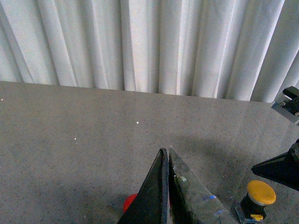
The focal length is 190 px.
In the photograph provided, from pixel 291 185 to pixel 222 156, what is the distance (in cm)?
20.1

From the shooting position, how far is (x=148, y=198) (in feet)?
0.207

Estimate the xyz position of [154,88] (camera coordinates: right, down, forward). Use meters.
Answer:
(0.020, -0.103, 0.729)

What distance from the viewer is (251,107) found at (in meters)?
0.644

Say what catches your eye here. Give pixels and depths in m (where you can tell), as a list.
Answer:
- yellow button (260, 192): 0.270 m
- red cap (130, 201)

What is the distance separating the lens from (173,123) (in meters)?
0.551

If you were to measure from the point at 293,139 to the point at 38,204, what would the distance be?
0.613 meters

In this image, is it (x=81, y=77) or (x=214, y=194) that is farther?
(x=81, y=77)

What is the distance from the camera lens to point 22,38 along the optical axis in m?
0.651

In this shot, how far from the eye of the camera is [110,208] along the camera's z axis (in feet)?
1.069

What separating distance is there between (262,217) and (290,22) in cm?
53.8

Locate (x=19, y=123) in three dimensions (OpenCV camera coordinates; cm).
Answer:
(-38.6, 2.7, 54.8)

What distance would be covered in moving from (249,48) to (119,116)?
461 mm

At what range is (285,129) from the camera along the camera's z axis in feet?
1.746

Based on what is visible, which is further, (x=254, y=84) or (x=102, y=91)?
(x=102, y=91)

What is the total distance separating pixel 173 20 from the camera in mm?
559

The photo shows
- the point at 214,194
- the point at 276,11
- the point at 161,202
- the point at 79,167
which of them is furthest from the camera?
the point at 276,11

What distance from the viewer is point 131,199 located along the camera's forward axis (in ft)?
0.841
